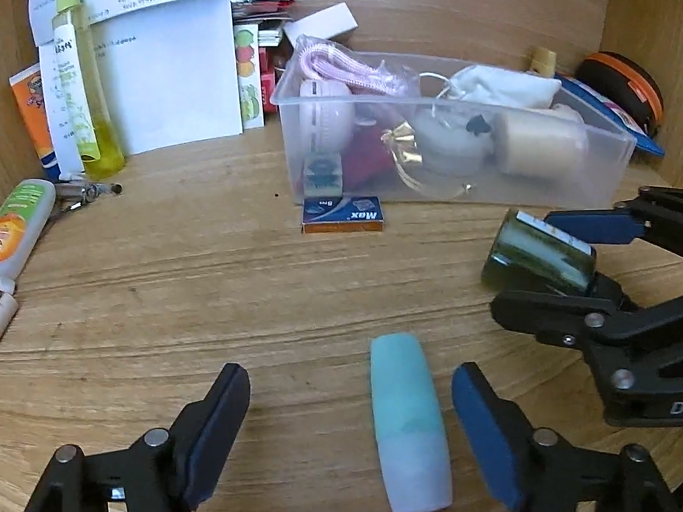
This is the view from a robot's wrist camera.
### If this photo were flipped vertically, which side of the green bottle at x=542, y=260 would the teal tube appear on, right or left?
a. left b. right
a

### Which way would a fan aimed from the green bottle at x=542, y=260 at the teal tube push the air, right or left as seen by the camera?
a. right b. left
b

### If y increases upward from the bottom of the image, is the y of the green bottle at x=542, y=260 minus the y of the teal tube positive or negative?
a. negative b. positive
b

